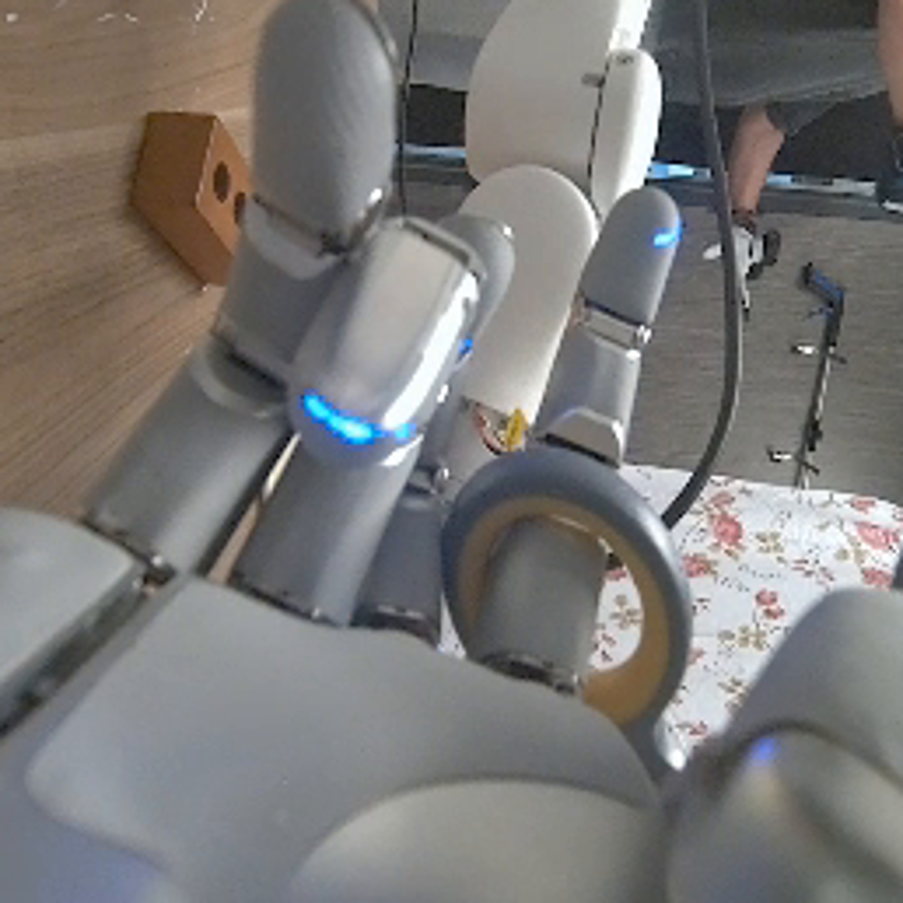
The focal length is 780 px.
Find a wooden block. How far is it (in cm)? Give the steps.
Location: (197, 187)
Opposite edges: (175, 259), (198, 114)
Span in the image = sqrt((198 - 175)^2 + (259 - 114)^2) = 147 px
Physical span ≈ 8.0 cm
Distance = focal length * physical span / span in the image = 780 * 8.0 / 147 = 42.4 cm
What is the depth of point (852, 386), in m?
2.102
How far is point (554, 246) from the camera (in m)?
0.347
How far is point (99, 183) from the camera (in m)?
0.398
